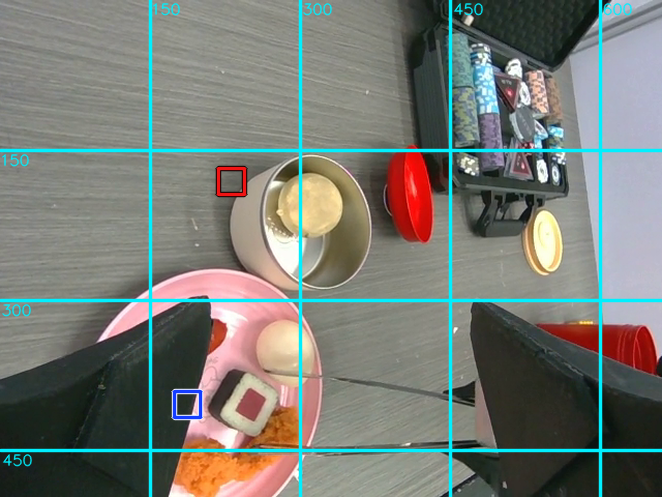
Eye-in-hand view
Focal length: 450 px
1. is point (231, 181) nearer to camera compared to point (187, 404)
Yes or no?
No.
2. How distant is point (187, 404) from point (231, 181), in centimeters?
29.9 cm.
